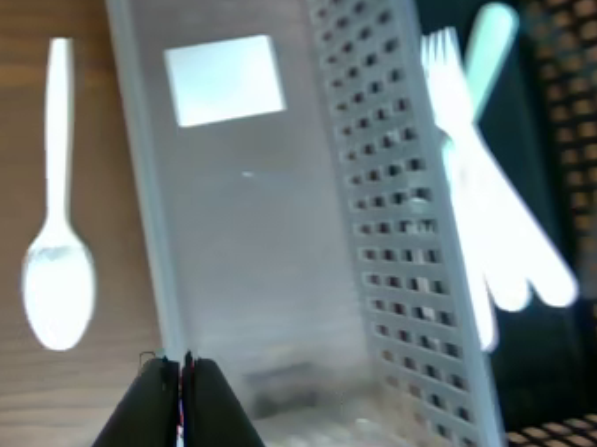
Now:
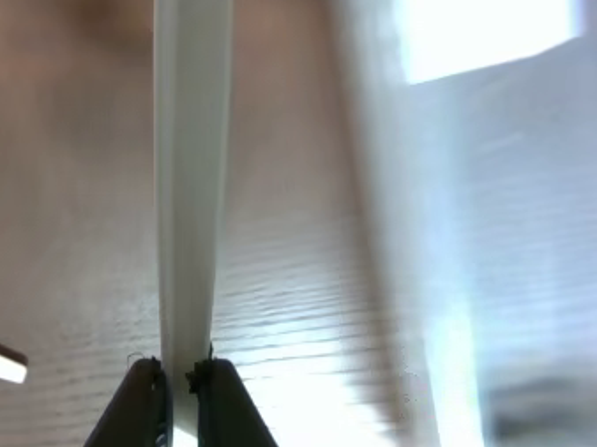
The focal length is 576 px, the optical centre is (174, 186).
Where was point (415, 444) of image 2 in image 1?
hidden
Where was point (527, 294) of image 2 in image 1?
[275, 292]
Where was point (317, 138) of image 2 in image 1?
[118, 168]
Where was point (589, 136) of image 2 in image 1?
[308, 176]
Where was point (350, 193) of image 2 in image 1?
[142, 209]
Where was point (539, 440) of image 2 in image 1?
[296, 419]
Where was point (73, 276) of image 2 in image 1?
out of view
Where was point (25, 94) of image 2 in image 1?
out of view
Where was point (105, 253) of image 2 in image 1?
out of view
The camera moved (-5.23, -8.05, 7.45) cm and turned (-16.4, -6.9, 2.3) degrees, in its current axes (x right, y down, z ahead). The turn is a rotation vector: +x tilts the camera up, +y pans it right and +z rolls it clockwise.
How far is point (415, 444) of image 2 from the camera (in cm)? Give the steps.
In image 1: hidden, so can't triangulate
Depth ~ 25.2 cm
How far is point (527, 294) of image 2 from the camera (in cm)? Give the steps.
In image 1: (275, 292)
Lens distortion: small
Corrected for the turn = (275, 292) rotated by (16.4, 6.9, -2.3) degrees = (348, 121)
Parallax in x = 348 - 527 = -179 px
Pixels from centre = 348 - 174 = 174 px
Depth = (focal length * move right - pixels from centre * move ahead) / parallax = (576 * (-5.23) - 174 * 7.45) / (-179) = (-3012.48 - 1296.3) / (-179) = -4308.78 / (-179) = 24.1 cm
